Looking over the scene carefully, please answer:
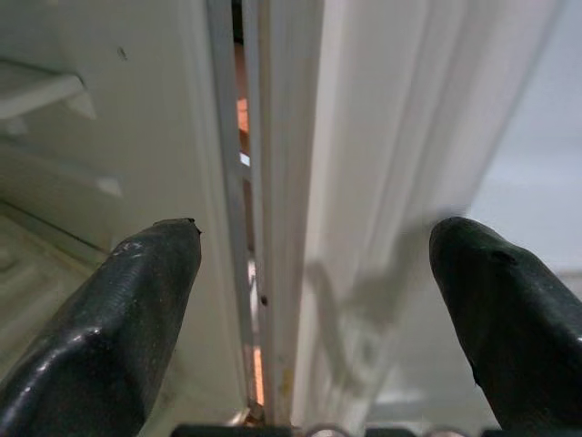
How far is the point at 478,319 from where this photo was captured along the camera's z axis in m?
0.08

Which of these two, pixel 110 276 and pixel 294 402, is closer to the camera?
pixel 110 276

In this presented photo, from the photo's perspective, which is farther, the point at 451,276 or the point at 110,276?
the point at 451,276

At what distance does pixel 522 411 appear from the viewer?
66 mm

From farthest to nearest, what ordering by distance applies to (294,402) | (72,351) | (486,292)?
(294,402) → (486,292) → (72,351)

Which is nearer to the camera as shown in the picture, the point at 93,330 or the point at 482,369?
the point at 93,330

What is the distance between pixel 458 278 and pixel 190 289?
0.215ft

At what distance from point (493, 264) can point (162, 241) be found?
0.221 feet

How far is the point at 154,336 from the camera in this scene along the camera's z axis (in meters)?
0.07

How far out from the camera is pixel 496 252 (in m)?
0.07

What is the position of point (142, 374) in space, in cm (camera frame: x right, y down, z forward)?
(-2.8, 2.9, 6.7)

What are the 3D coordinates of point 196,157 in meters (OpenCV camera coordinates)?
(-0.059, -0.035, 0.220)

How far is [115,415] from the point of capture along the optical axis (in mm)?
62

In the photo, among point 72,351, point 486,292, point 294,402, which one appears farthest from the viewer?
point 294,402

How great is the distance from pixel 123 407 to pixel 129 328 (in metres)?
0.01

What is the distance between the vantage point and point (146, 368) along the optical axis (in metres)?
0.07

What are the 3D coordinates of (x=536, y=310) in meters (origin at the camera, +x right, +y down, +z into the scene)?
(0.040, 0.016, 0.061)

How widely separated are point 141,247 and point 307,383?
0.33 metres

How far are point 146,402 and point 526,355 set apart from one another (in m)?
0.07

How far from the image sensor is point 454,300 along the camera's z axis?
9.0 centimetres

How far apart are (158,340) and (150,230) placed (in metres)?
0.02

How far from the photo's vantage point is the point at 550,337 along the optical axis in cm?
5.8

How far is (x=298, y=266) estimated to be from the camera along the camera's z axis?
0.25 meters
